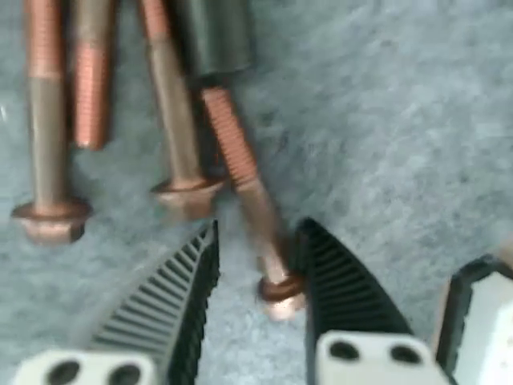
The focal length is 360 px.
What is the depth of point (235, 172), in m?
0.105
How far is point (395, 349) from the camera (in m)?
0.074
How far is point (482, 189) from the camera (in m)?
0.121
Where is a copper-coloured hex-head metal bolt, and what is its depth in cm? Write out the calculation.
Position in the image: (280, 288)
Edge pixels: (223, 89), (289, 316)
Apparent size = √((289 - 223)² + (316 - 89)²) = 236 px
Physical size ≈ 7.2 cm
Distance = focal length × physical size / apparent size = 360 × 7.2 / 236 = 11.0 cm
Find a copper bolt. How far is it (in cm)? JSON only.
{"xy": [94, 18], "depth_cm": 9.0}
